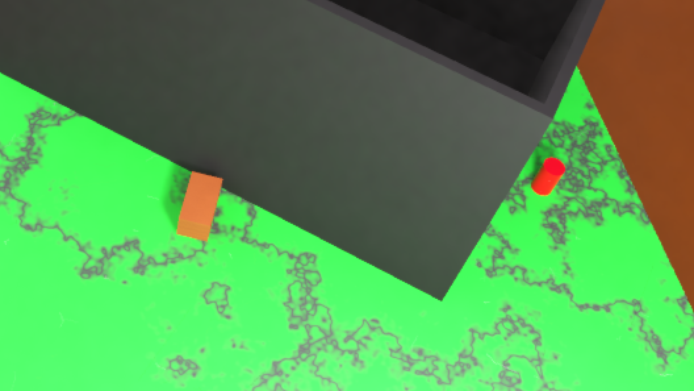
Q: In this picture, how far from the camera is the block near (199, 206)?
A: 74.4 cm.
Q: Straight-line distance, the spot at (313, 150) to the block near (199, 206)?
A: 10.2 cm.
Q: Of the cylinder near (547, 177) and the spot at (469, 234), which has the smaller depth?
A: The spot at (469, 234).
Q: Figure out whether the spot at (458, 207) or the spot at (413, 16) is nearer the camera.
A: The spot at (458, 207).
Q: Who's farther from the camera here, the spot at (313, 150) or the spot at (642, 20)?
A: The spot at (642, 20).
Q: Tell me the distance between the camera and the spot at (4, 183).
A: 74.2 cm.
